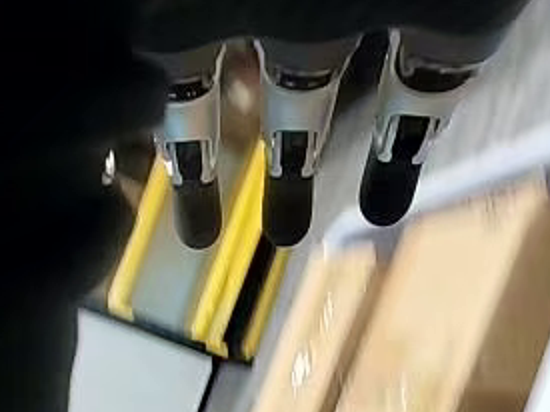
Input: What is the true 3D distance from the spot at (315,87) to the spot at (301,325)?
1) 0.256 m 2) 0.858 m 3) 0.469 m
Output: 3)
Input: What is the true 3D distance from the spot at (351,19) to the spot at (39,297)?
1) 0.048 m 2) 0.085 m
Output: 1)
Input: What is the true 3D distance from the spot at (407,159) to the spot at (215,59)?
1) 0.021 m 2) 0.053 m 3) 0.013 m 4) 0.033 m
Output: 2)
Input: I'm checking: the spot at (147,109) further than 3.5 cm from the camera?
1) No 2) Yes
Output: 2)
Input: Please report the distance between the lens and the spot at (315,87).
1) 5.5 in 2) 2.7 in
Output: 1)
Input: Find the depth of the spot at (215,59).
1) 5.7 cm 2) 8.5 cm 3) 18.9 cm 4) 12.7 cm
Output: 4)
